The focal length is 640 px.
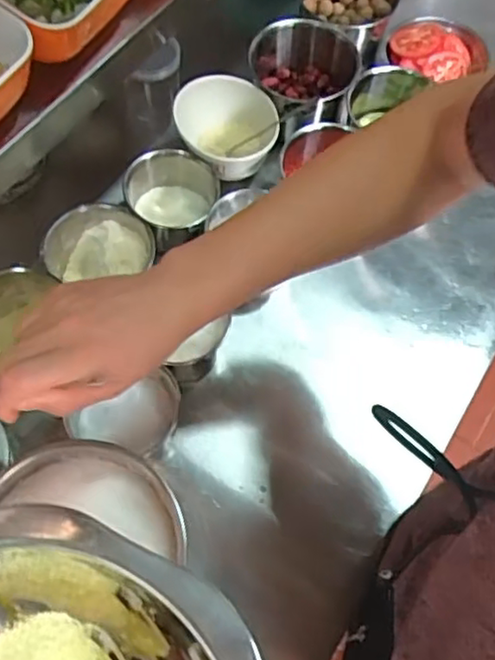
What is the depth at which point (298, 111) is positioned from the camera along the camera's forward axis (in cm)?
84.2

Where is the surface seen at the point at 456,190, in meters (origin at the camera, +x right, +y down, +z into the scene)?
(0.155, -0.104, 0.474)

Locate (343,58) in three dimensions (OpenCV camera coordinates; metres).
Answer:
(0.143, -0.404, 0.930)

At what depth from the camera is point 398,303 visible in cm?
84.0

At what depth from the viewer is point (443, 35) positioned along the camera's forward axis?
0.94 metres

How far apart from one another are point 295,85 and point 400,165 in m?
0.57

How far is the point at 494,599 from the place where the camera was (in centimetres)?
34.6

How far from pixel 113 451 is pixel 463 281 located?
50.1 cm

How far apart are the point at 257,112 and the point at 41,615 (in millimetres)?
655

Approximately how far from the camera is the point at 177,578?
0.42 meters

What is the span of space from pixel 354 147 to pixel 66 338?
242 mm

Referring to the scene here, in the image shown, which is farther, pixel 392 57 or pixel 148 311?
pixel 392 57

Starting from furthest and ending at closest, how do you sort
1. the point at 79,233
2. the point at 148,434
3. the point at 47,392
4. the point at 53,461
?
the point at 79,233 > the point at 148,434 > the point at 53,461 > the point at 47,392

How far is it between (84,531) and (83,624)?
9.5 centimetres

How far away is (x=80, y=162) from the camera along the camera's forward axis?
0.91 metres

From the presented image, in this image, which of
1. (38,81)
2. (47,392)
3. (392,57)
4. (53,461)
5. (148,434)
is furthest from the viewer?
(392,57)

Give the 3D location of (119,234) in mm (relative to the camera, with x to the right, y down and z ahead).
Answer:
(-163, -121, 806)

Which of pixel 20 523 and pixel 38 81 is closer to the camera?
pixel 20 523

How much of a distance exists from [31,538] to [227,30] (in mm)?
928

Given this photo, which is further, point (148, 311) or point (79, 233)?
point (79, 233)

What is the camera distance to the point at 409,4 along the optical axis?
105.7cm

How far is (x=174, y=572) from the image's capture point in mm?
417

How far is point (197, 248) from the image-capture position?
47.4 centimetres
